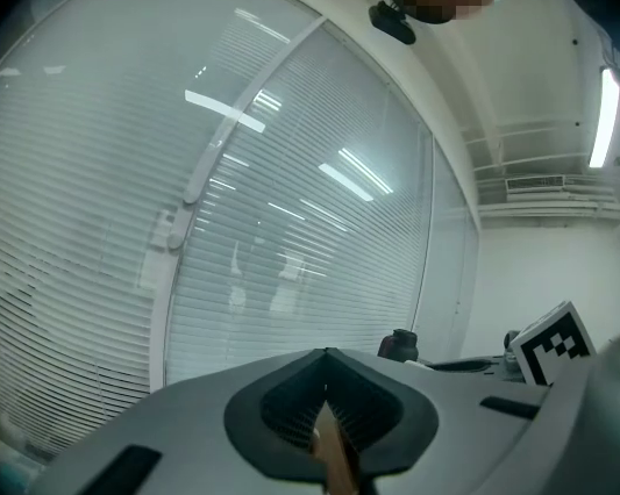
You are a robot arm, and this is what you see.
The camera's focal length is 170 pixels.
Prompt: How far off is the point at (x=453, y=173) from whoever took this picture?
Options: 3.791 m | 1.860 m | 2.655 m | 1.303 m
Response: 1.303 m

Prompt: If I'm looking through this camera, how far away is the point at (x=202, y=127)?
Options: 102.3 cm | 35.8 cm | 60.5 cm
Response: 35.8 cm

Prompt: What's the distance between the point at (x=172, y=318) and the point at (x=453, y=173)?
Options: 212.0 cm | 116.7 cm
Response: 212.0 cm

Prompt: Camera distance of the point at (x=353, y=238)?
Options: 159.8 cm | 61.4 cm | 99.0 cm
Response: 61.4 cm

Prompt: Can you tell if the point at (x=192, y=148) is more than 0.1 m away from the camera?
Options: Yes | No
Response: Yes

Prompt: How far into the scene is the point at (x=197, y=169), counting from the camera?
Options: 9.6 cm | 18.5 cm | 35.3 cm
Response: 35.3 cm

